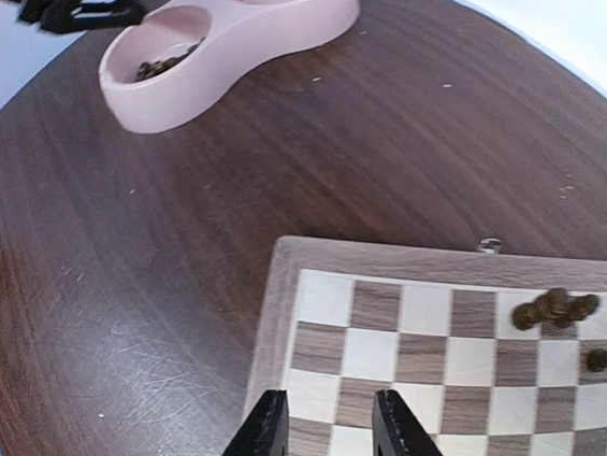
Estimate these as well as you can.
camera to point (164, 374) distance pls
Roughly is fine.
around 241 mm
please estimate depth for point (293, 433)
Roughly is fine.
around 191 mm
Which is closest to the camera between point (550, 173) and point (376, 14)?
point (550, 173)
